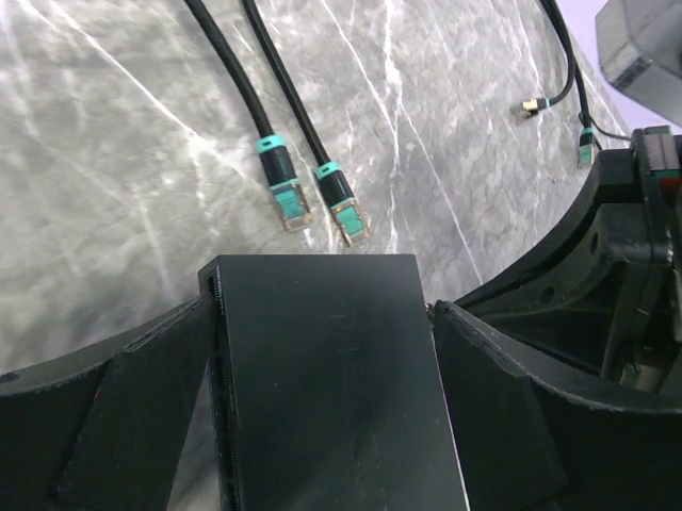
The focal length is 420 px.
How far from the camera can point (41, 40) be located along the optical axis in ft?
0.516

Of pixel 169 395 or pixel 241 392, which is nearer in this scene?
pixel 169 395

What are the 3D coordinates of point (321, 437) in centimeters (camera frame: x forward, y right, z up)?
(15.6, -0.7, -6.7)

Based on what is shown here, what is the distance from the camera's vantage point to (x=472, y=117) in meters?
0.321

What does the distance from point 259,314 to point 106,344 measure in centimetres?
6.7

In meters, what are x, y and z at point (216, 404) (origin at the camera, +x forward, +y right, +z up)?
(0.152, -0.045, -0.053)

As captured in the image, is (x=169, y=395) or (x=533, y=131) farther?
(x=533, y=131)

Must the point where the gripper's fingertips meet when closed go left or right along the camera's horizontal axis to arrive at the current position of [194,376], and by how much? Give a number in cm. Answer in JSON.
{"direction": "left", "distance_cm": 4.0}

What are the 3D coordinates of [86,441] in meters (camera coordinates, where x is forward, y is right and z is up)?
(0.076, -0.047, -0.034)

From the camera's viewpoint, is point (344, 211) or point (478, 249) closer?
point (344, 211)

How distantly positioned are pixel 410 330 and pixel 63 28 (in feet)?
0.621

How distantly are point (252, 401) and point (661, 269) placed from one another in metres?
0.136

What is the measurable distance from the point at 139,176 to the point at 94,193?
0.059ft

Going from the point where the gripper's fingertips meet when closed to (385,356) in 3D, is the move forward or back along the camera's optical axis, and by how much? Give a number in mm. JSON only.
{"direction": "forward", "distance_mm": 30}

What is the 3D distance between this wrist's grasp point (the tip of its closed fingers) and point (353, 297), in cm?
4.0

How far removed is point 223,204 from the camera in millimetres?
183

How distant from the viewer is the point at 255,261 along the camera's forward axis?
16.5 cm

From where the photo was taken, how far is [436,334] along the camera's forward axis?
0.487 ft

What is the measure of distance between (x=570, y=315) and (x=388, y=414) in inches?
3.29

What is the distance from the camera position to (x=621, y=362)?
0.153 meters

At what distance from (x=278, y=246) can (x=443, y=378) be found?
9.6 centimetres

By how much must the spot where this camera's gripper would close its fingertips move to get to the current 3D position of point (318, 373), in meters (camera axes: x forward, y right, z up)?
(0.015, -0.003, -0.028)

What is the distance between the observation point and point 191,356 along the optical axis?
127mm

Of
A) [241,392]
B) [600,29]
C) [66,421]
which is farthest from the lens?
[241,392]

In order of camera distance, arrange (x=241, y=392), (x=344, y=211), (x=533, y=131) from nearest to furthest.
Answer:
(x=241, y=392) < (x=344, y=211) < (x=533, y=131)

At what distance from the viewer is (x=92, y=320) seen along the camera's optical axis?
0.143 meters

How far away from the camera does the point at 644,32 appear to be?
0.093m
